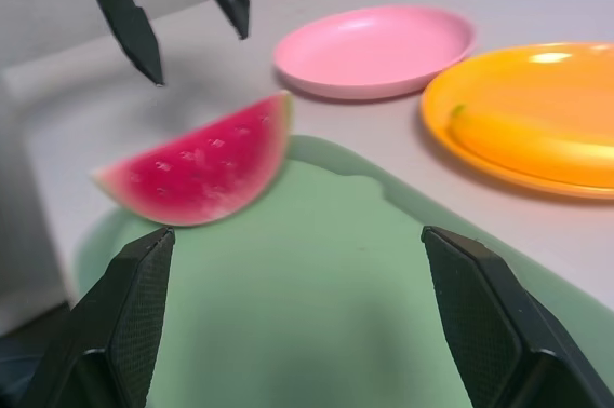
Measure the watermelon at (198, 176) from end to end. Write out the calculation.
Physical span: about 11.7 cm
Edges: (128, 207), (287, 139)
Span in pixels = sqrt((287 - 128)^2 + (207 - 139)^2) = 173 px
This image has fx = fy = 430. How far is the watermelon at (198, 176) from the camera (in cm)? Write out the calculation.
Distance from the camera = focal length * physical span / span in pixels = 430 * 11.7 / 173 = 29.1 cm
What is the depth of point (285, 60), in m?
0.448
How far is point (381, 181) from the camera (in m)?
0.298
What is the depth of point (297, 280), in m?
0.245
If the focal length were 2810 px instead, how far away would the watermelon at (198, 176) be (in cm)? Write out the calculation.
Distance from the camera = focal length * physical span / span in pixels = 2810 * 11.7 / 173 = 190.0 cm
